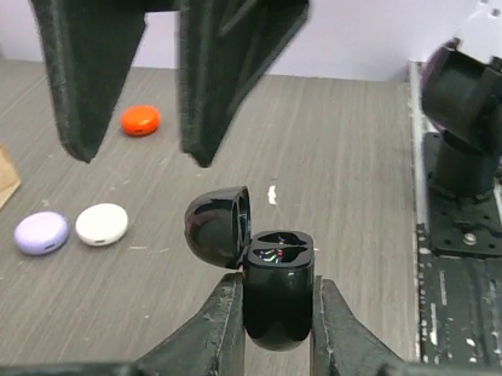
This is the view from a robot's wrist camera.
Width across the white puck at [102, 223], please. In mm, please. 51 mm wide.
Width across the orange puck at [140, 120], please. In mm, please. 49 mm wide.
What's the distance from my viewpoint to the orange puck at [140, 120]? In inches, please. Approximately 23.5 in.
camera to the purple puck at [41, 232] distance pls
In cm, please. About 45.2 cm from the camera.
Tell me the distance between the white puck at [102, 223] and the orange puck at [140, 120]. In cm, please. roughly 18.7 cm
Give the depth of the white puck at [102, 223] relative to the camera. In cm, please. Its depth is about 46.5 cm.
